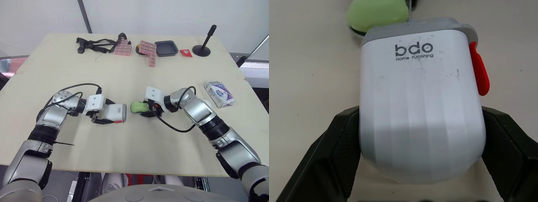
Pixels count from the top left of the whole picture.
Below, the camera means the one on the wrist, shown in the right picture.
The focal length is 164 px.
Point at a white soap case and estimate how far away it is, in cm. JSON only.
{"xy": [420, 110], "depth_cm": 7.4}
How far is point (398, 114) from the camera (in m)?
0.074
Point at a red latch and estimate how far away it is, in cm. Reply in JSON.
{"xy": [479, 69], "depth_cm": 9.8}
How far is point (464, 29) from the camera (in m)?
0.093
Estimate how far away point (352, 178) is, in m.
0.073
